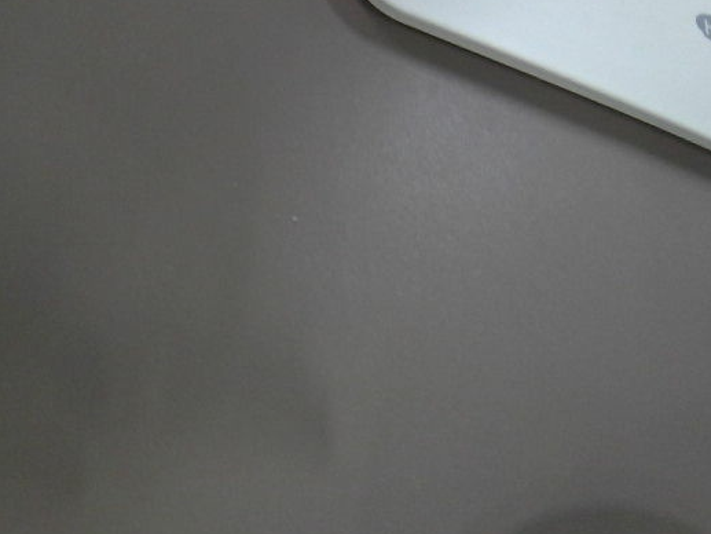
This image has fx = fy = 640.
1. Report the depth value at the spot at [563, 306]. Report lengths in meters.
0.271
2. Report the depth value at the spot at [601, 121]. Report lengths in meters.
0.305
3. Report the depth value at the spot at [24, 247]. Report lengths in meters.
0.209
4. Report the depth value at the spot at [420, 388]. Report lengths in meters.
0.241
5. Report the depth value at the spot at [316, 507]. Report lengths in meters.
0.218
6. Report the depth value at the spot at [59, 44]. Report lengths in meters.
0.231
